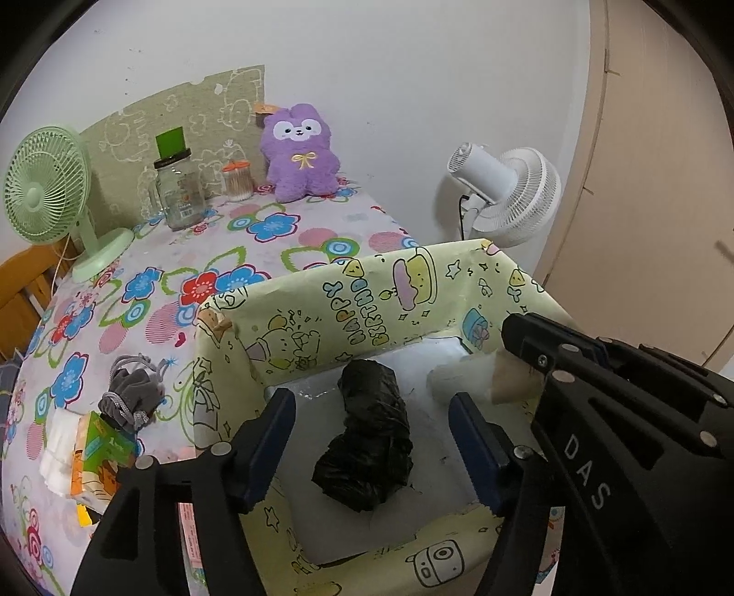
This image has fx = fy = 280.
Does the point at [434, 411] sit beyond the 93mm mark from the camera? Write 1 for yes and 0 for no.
1
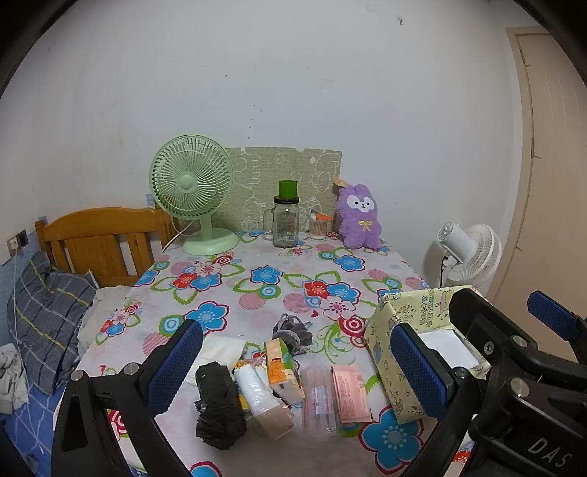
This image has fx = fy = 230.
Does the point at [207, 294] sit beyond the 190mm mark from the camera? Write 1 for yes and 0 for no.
1
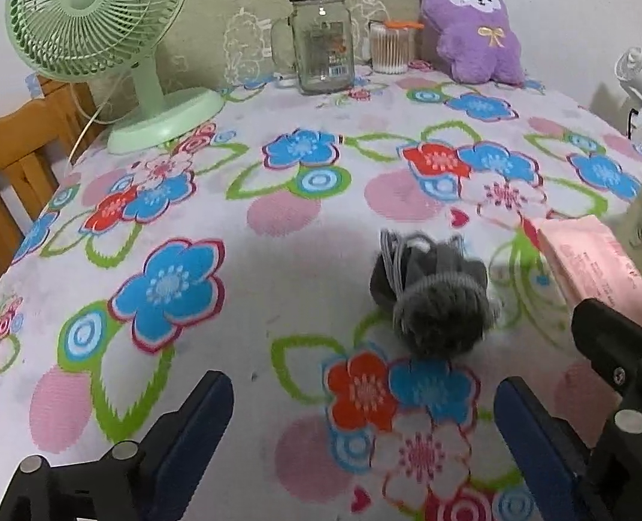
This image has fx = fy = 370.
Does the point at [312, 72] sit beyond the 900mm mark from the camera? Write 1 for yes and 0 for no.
0
